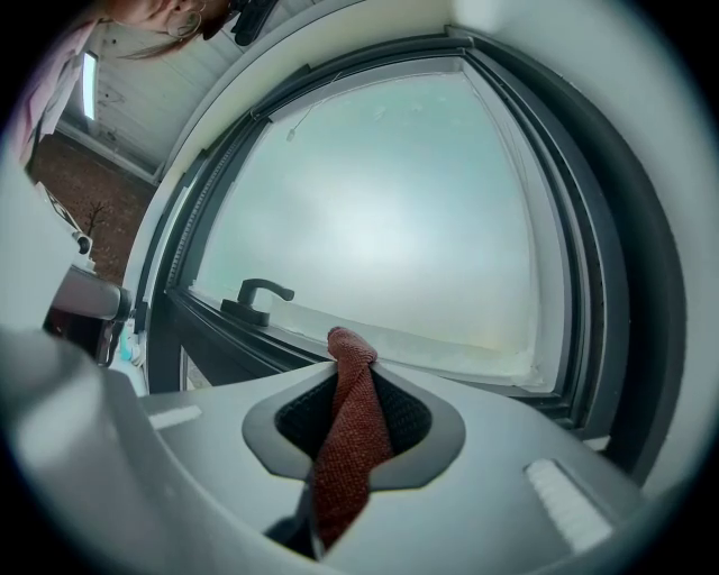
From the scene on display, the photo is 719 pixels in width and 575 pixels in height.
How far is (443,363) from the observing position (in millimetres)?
156

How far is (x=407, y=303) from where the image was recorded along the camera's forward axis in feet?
0.611

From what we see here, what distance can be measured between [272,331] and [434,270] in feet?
0.705

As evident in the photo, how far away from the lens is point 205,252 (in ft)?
1.440

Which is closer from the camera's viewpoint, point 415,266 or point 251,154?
point 415,266

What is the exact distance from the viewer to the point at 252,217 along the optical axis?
1.161 feet

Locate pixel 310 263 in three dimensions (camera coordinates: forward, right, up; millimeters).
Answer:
(248, -75, 27)

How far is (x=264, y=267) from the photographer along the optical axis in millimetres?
286

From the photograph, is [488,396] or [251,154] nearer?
[488,396]

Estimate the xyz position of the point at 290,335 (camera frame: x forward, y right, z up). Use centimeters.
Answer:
(21.0, -9.3, -7.1)

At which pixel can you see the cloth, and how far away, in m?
(346, 439), 0.068 m

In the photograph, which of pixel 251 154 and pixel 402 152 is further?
pixel 251 154

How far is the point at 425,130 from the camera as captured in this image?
24.0 cm

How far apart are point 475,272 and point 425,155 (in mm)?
202

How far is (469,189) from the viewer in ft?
0.624

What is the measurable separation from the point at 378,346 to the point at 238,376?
168 millimetres

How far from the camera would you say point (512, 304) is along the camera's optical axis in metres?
0.144

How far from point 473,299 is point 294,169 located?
43.1cm
